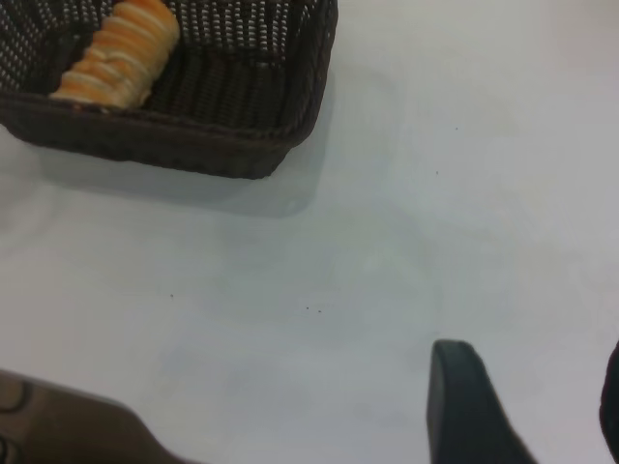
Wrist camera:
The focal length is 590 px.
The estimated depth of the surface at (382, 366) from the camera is 43 centimeters.
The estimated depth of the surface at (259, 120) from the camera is 54 centimeters.
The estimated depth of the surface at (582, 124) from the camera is 56 centimeters.
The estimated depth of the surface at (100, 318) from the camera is 45 centimeters.
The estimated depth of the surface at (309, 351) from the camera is 44 centimeters.
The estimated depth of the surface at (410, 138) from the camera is 54 centimeters.
